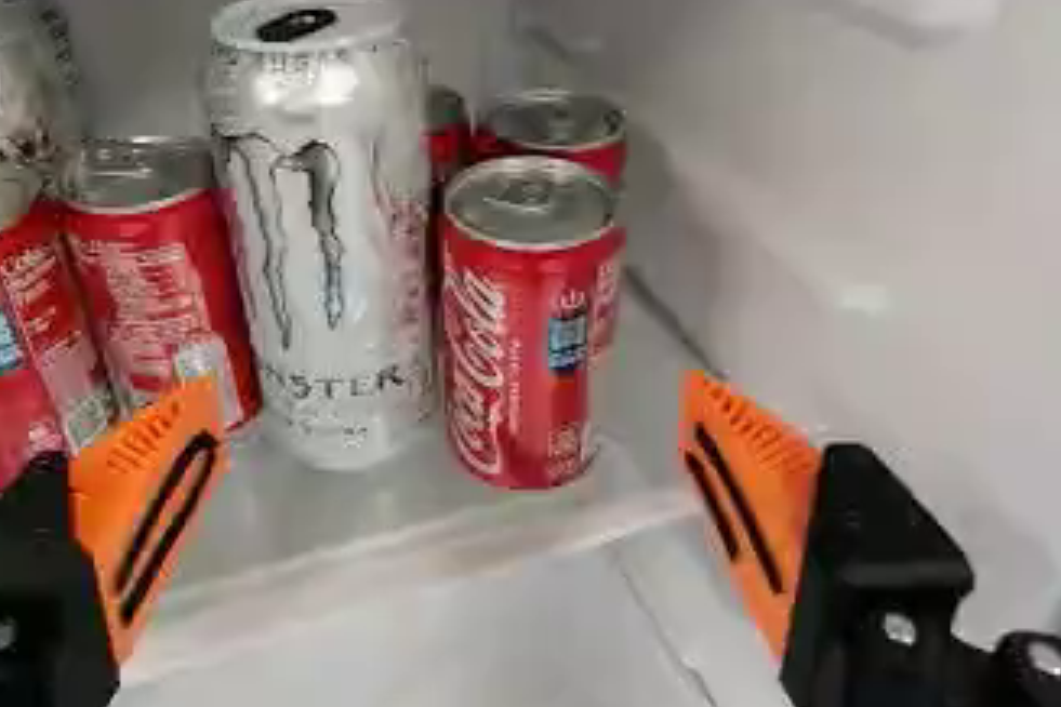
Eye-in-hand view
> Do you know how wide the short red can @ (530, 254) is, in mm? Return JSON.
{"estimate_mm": 47}
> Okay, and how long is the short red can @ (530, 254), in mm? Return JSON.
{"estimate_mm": 112}
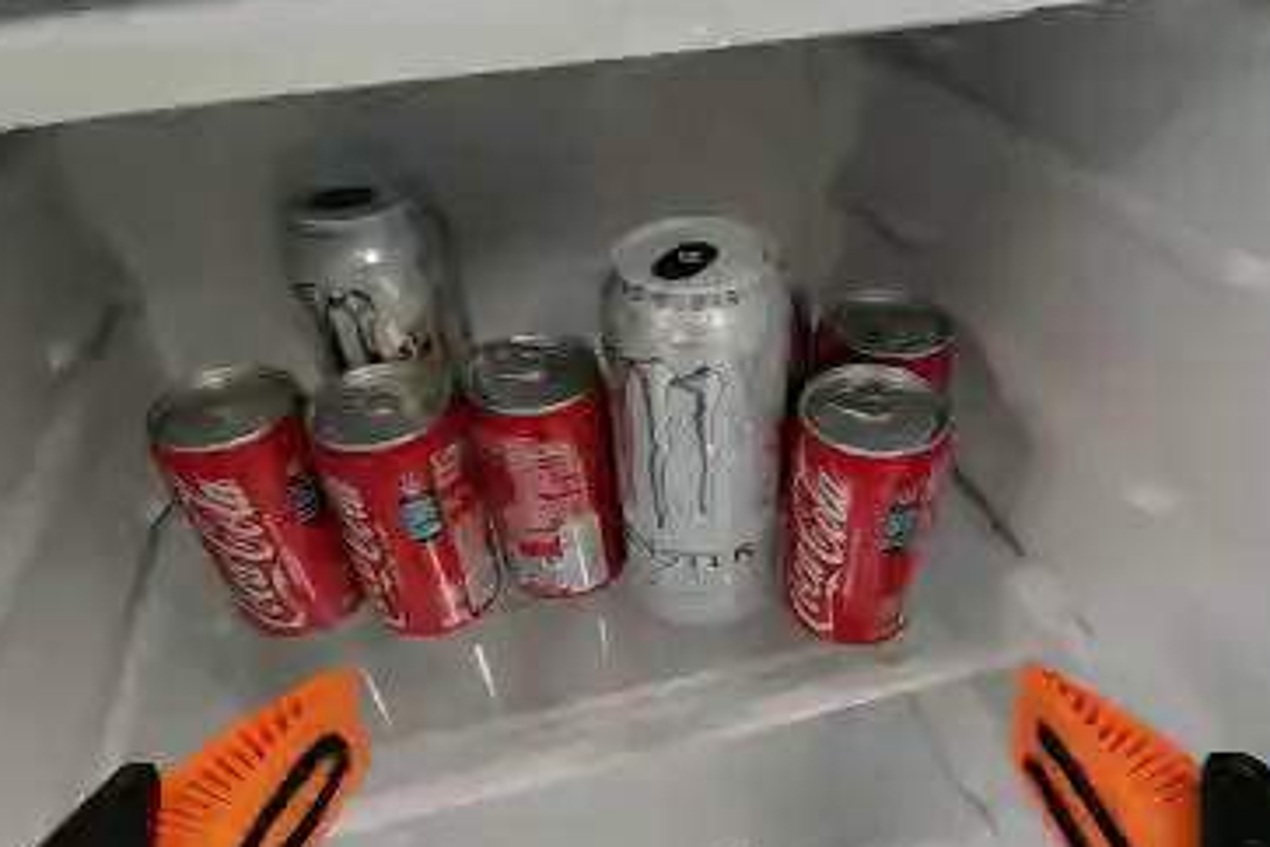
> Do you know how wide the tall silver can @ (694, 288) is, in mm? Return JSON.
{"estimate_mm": 60}
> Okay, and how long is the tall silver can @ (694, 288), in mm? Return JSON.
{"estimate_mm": 158}
